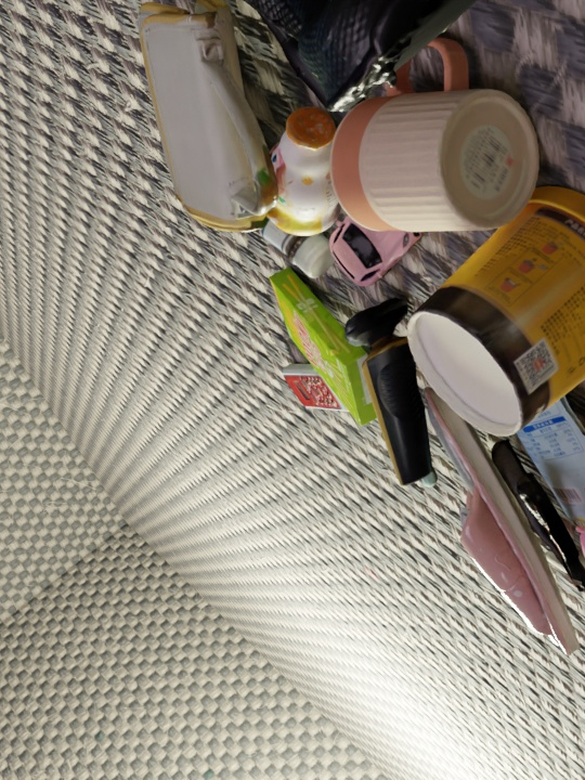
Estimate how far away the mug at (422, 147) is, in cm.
59.5
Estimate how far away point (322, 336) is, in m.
0.932
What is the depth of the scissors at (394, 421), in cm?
94.5
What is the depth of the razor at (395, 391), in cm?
84.6
